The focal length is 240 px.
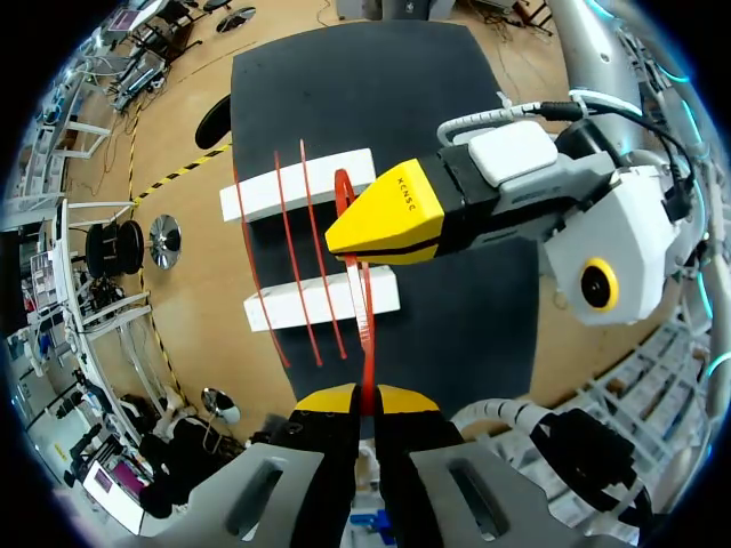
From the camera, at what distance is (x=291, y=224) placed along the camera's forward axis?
0.486m

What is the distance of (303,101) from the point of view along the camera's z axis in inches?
16.69

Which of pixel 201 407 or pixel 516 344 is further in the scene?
pixel 201 407

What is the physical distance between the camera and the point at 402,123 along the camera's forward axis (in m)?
0.446

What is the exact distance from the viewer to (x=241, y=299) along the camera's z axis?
51.26 inches

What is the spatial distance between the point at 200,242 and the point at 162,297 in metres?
0.594

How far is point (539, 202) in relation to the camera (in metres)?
0.082

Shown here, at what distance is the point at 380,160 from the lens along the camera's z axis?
0.464 meters

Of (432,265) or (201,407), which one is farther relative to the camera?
(201,407)

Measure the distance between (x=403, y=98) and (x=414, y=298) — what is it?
1.525 feet

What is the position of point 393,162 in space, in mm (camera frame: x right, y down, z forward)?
(47, -252, 465)

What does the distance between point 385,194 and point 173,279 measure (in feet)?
5.949

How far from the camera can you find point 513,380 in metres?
0.587

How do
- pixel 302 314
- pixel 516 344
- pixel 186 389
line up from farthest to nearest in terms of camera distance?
pixel 186 389, pixel 516 344, pixel 302 314

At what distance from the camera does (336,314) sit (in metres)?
0.412

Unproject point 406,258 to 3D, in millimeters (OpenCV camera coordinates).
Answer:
(17, -11, 114)

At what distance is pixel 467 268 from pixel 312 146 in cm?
43.7

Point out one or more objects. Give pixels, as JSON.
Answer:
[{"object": "thin red tape", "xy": [368, 331]}]
